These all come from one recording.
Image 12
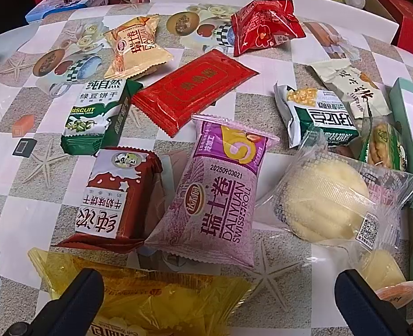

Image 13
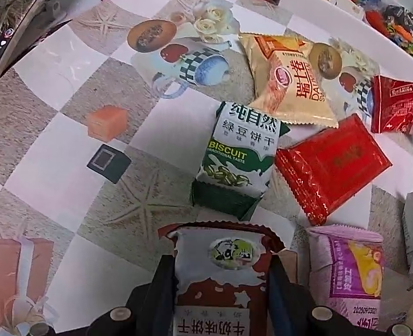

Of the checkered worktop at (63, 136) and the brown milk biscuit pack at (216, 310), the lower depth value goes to the brown milk biscuit pack.
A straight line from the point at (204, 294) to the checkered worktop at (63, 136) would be 140 mm long.
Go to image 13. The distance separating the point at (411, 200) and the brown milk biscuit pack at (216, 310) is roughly 193 mm.
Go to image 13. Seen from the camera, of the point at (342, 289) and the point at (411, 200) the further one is the point at (411, 200).
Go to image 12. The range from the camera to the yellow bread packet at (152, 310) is 109 mm.
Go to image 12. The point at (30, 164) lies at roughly 206 mm from the camera.
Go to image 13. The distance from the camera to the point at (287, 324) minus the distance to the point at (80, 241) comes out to -71 mm.
